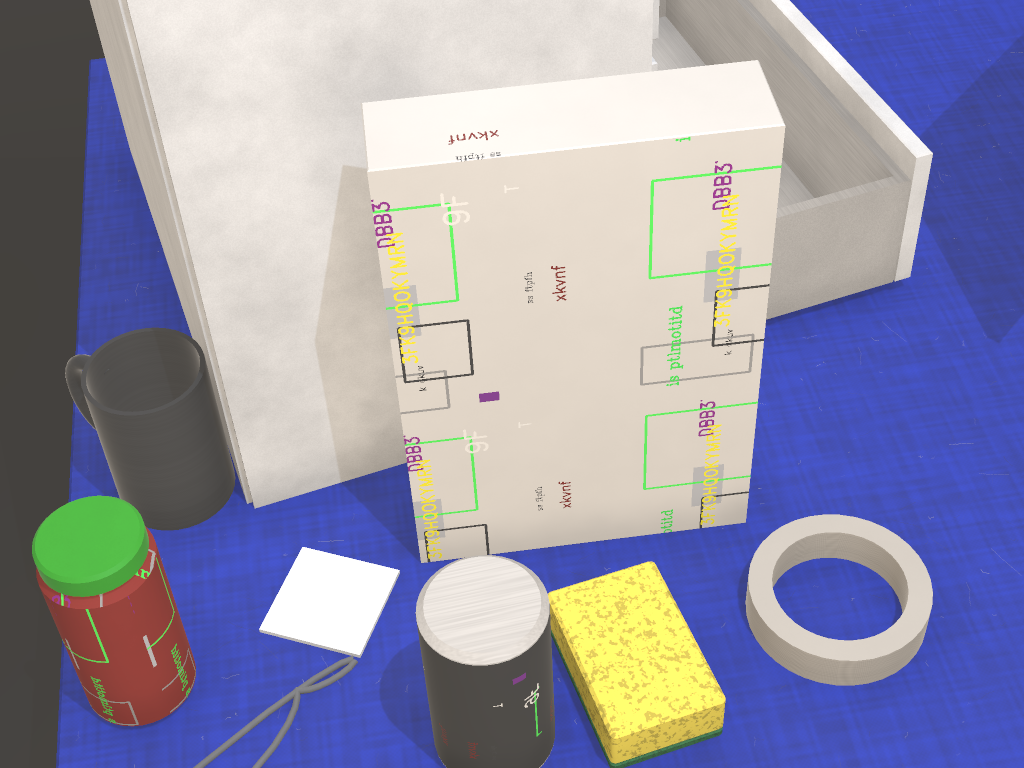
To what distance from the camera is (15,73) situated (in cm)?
250.8

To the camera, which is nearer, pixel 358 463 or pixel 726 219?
pixel 726 219

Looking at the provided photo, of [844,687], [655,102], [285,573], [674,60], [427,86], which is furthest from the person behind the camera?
[674,60]

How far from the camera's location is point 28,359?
2044mm

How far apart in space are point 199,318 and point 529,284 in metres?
0.198

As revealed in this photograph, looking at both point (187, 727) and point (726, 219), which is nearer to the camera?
point (726, 219)

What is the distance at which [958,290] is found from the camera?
3.561 feet

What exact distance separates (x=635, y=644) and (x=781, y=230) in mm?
303

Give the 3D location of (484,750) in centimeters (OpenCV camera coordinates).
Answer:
(-1.4, 18.8, 80.2)

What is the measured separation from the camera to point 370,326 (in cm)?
90.6

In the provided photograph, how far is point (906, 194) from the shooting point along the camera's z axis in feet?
3.353

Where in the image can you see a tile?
(330,602)

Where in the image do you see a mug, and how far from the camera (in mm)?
[161,442], 910 mm

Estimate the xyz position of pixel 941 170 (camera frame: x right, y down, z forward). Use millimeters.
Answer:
(323, -161, 1178)

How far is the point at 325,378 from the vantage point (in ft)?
3.022

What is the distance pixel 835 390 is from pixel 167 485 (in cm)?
43.1

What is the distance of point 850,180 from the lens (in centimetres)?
107.7

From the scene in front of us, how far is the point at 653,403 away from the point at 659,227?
12.6 cm

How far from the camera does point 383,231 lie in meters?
0.754
